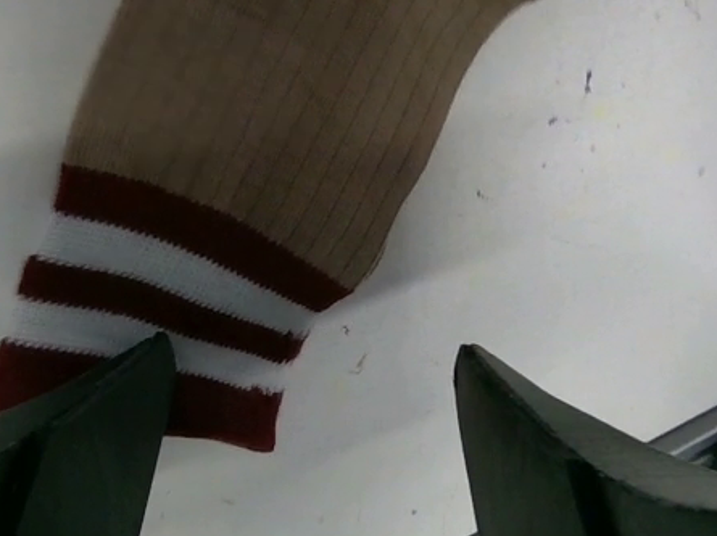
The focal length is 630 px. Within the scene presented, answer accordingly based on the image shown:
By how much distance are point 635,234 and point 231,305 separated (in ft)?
0.50

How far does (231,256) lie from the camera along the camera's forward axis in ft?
0.50

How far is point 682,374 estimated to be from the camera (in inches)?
11.42

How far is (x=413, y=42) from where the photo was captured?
6.02 inches

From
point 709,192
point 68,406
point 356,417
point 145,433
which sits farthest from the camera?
point 709,192

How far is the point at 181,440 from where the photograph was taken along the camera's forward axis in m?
0.17

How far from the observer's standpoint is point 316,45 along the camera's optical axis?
143mm

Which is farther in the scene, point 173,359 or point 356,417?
point 356,417

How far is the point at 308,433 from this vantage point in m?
0.20

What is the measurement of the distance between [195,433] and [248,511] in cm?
4.2

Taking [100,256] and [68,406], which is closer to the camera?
[68,406]

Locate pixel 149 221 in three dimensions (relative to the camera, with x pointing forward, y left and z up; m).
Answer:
(0.142, 0.047, 0.011)

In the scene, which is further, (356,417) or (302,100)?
(356,417)

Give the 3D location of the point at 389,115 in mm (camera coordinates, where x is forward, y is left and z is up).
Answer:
(158, -8, 38)

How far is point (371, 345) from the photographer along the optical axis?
19.2 centimetres

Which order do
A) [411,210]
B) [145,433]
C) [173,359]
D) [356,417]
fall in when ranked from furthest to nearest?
[356,417] → [411,210] → [173,359] → [145,433]

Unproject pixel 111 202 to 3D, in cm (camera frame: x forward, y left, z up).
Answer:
(13.6, 5.4, 1.4)

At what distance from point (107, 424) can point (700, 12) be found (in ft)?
0.68

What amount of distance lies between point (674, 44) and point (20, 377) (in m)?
0.21

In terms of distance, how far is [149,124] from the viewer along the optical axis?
0.13 m

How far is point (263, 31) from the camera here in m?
0.14

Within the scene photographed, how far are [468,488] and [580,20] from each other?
0.563 feet

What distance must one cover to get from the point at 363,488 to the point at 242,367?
0.07m
